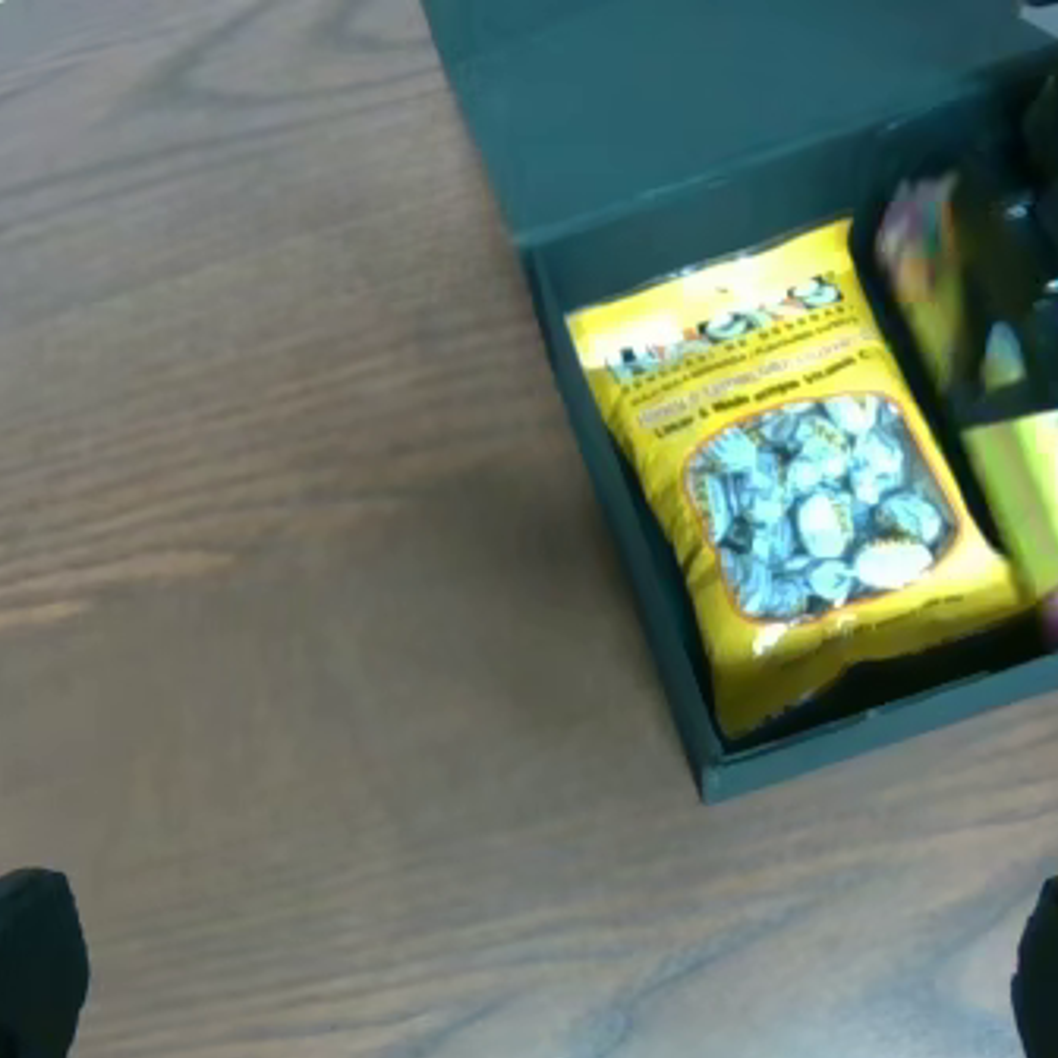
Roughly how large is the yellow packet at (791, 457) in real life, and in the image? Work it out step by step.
Actual size ≈ 15.4 cm
Edge pixels: (717, 261), (868, 658)
Apparent size = √((868 − 717)² + (658 − 261)²) = 425 px
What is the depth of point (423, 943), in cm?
35.0
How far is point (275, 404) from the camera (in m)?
0.425
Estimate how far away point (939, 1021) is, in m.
0.318
